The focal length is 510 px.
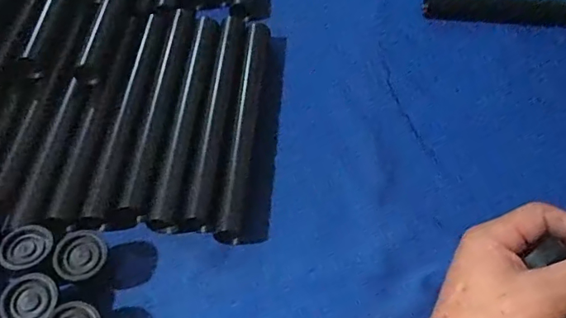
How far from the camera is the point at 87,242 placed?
0.345 metres

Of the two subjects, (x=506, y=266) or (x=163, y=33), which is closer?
(x=506, y=266)

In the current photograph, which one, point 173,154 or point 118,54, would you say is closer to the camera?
point 173,154

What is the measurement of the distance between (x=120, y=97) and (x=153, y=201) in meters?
0.109

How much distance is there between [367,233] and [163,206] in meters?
0.157

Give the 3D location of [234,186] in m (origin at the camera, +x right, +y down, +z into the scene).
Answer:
(-0.038, 0.021, 0.390)

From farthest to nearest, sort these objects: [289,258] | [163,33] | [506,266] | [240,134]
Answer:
[163,33], [240,134], [289,258], [506,266]

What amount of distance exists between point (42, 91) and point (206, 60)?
14.6 cm

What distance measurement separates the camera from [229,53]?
473 millimetres

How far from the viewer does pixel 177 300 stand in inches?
14.02

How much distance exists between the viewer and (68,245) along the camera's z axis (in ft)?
1.120

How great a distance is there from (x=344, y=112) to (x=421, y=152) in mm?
77

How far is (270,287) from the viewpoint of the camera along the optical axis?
364 mm

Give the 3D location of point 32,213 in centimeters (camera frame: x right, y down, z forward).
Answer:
(-18.4, 4.0, 36.5)

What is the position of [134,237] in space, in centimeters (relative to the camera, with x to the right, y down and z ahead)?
(-11.1, 5.9, 37.5)

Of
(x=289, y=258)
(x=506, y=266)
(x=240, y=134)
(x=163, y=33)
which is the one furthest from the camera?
(x=163, y=33)

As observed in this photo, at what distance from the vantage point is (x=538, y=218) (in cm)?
31.7

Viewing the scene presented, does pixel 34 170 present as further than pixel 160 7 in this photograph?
No

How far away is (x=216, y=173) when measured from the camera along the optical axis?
395 millimetres

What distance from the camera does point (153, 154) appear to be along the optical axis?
0.404 m

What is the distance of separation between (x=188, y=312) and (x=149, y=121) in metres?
0.163

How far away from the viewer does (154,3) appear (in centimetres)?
50.8

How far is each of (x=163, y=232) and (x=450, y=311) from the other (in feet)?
0.677
